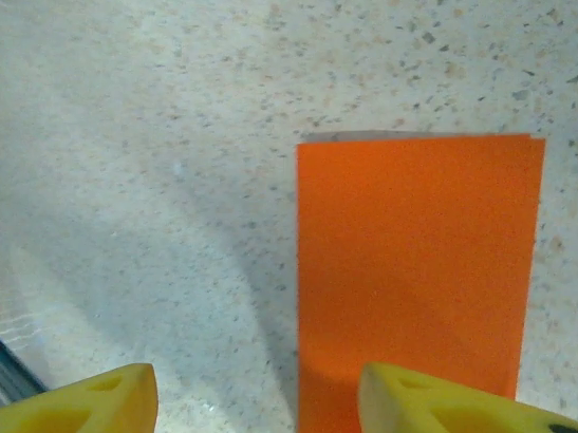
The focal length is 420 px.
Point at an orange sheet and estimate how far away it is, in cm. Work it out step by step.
Position in the image: (416, 228)
Endpoints: (298, 298), (527, 297)
Span in pixels = sqrt((527 - 298)**2 + (298 - 297)**2) = 229 px
Actual span ~ 10.2 cm
Depth = focal length * actual span / span in pixels = 420 * 10.2 / 229 = 18.7 cm
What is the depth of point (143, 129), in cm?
29.3
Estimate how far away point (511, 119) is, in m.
0.142
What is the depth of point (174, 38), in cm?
25.6
